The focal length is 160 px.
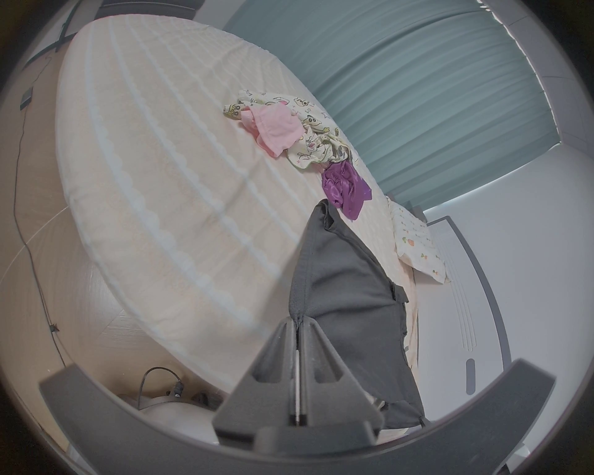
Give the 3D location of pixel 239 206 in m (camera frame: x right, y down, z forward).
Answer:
(-0.080, -0.044, 0.218)

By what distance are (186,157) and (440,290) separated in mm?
1168

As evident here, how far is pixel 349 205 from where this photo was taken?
17.15 inches

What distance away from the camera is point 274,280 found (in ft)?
0.703

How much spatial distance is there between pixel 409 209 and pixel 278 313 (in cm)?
175.2

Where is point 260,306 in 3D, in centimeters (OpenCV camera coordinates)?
(-4.4, 8.5, 18.5)

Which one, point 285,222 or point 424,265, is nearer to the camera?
point 285,222

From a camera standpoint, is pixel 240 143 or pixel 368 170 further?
pixel 368 170

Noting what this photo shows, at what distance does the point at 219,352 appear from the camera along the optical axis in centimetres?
13.4

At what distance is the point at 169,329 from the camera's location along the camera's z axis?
11.5 cm

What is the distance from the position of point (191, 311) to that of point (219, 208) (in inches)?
5.01

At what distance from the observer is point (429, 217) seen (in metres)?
1.252

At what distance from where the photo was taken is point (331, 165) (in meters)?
0.427

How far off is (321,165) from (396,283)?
0.566 meters

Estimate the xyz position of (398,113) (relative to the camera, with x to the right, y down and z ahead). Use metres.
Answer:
(0.905, -1.098, 1.039)

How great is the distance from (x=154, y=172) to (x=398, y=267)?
913 mm

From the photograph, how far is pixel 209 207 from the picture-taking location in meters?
0.184

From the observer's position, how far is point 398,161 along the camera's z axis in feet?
4.248

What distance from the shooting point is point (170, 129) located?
167mm

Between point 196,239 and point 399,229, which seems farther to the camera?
point 399,229

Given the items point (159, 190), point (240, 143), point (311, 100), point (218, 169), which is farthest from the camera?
point (311, 100)

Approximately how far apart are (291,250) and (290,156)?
231mm

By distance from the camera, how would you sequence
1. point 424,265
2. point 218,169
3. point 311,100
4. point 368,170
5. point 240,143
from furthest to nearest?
point 368,170
point 311,100
point 424,265
point 240,143
point 218,169
